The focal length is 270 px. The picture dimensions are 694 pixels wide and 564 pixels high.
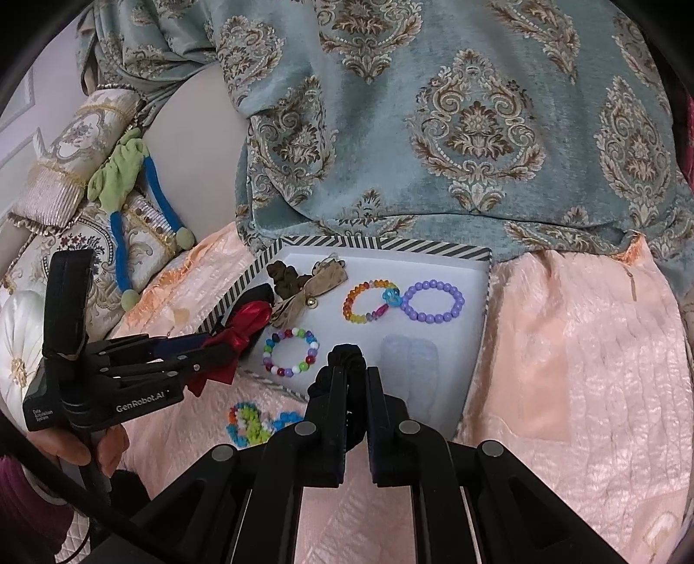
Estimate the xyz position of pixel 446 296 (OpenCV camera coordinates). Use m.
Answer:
(0.111, -0.013, 0.291)

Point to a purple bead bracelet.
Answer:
(432, 301)

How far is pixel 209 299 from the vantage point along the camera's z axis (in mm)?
443

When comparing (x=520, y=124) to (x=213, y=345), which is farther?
(x=520, y=124)

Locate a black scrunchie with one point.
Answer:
(345,360)

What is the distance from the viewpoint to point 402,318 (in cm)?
28.8

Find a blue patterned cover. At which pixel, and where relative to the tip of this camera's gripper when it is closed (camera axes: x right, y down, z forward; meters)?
(434,108), offset (0.123, -0.328, 0.167)

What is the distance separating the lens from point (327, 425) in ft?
0.256

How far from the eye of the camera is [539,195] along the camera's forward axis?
28.3 cm

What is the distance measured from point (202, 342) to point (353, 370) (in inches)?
6.30

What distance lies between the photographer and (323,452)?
68mm

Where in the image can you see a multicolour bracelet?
[289, 352]

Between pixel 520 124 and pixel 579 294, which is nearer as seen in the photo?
pixel 579 294

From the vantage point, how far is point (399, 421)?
8.0cm

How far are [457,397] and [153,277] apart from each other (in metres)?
0.847

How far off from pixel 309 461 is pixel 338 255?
0.356m

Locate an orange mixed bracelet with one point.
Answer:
(369,301)

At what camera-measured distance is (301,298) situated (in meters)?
0.333

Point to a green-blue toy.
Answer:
(126,173)

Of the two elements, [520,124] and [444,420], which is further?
[520,124]

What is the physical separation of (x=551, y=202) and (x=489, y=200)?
3.89 inches

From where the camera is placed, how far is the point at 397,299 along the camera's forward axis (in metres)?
0.296

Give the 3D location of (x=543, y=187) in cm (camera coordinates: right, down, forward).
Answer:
(27.4, -16.9, 27.5)
